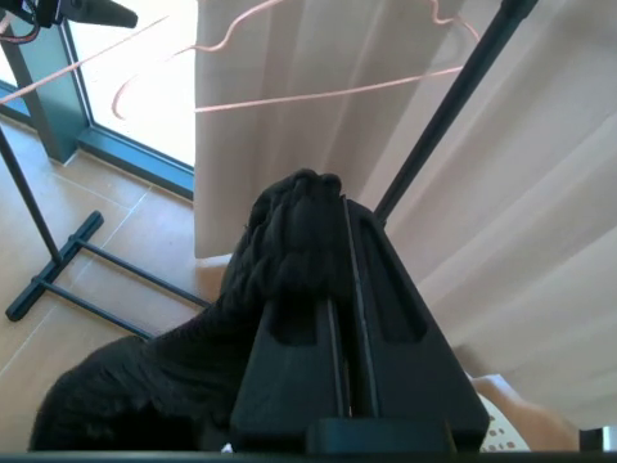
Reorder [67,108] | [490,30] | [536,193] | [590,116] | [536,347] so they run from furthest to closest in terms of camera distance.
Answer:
[67,108] → [536,347] → [536,193] → [590,116] → [490,30]

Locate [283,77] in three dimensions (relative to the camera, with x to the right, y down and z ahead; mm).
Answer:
(-44, -269, 719)

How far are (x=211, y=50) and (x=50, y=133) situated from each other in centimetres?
87.9

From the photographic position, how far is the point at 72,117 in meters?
1.343

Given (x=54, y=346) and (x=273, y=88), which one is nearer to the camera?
(x=273, y=88)

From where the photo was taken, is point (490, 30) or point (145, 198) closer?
point (490, 30)

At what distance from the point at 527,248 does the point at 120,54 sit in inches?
45.98

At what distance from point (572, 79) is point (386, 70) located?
0.863 ft

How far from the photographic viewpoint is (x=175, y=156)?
1448mm

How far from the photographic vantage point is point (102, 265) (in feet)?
4.088

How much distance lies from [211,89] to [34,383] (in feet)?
2.912

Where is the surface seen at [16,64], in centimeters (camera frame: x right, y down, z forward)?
(-79.2, -45.1, 108.9)

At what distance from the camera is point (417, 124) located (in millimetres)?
665

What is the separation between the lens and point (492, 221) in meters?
0.781

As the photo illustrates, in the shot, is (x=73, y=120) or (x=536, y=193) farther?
(x=73, y=120)

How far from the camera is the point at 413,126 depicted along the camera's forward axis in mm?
671

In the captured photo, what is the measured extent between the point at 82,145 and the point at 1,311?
61.0 cm

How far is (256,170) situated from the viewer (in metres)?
0.998

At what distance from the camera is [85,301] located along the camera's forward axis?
3.828ft

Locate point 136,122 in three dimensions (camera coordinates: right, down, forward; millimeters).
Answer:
(-580, -368, 1380)

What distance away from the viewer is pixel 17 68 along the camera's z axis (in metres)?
1.102

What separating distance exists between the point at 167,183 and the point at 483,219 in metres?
1.047

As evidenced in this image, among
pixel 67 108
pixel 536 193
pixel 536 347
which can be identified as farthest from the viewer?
pixel 67 108
